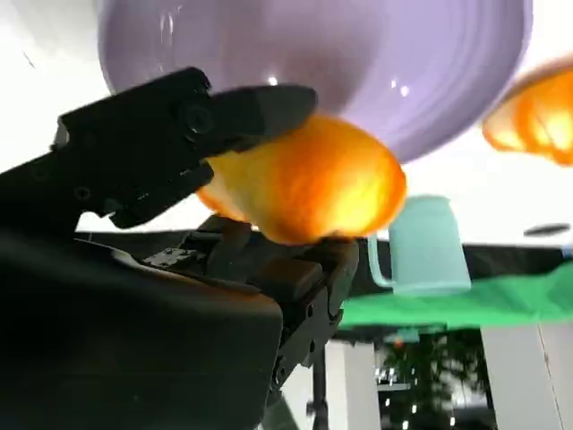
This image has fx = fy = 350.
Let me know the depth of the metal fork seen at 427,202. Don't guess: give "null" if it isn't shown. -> null
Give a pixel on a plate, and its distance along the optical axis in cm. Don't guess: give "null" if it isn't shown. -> 358,64, 18.7 cm
